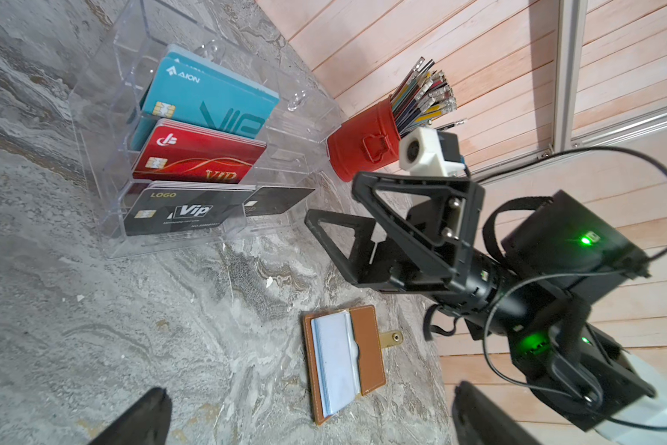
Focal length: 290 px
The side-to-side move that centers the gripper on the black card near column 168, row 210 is 9 cm to the left.
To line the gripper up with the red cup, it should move 9 cm to the right and 0 cm up.
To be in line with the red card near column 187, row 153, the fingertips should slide 7 cm to the left.
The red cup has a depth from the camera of 44 cm.
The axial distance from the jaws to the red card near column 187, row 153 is 12 cm.
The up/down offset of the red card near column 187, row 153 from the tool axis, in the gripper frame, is 5 cm up.
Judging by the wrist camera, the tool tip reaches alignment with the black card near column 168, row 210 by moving up.
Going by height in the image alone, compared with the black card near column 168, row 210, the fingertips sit lower.
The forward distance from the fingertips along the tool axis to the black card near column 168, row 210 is 12 cm.
